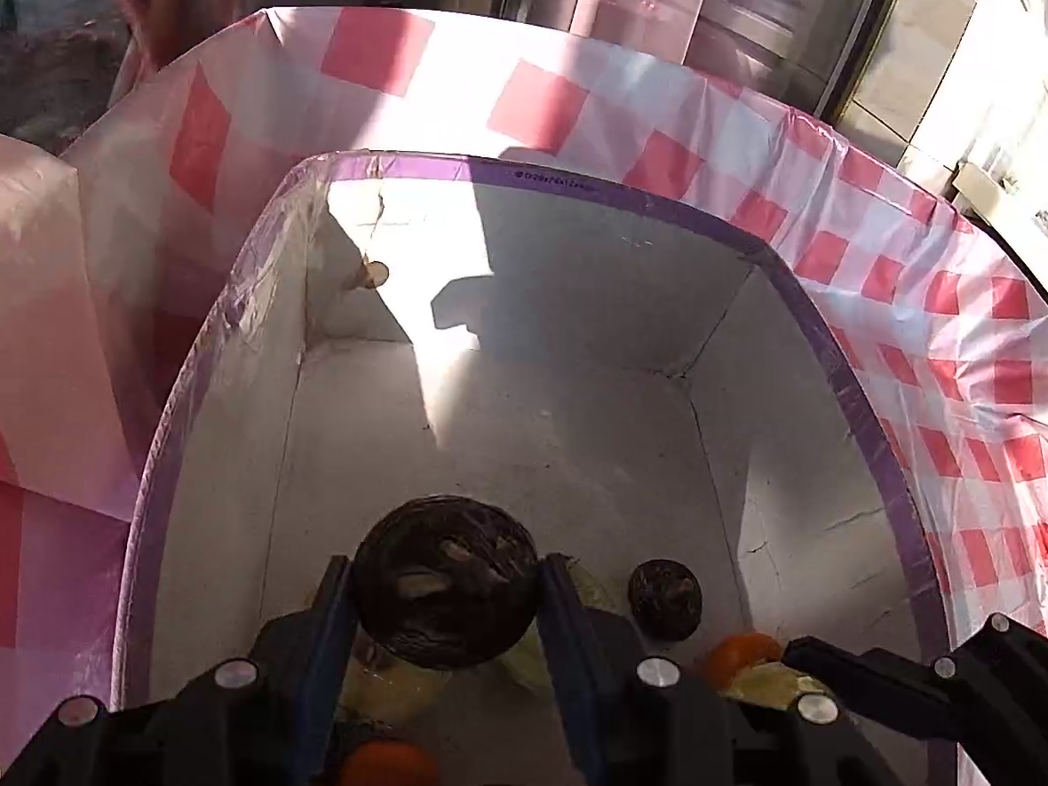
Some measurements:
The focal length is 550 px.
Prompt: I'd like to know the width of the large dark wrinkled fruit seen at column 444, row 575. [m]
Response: 0.038 metres

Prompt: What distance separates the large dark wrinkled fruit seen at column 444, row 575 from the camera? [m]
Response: 0.105 metres

